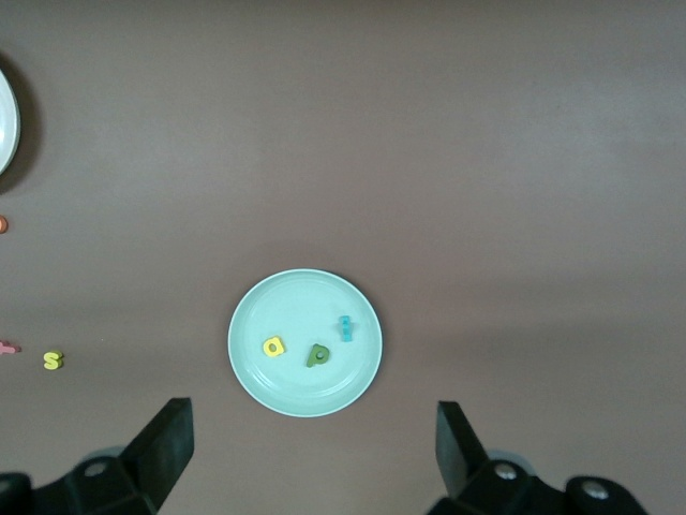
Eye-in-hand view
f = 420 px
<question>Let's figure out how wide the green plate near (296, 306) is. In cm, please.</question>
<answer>20 cm.</answer>
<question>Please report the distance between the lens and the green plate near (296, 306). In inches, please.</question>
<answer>22 in.</answer>
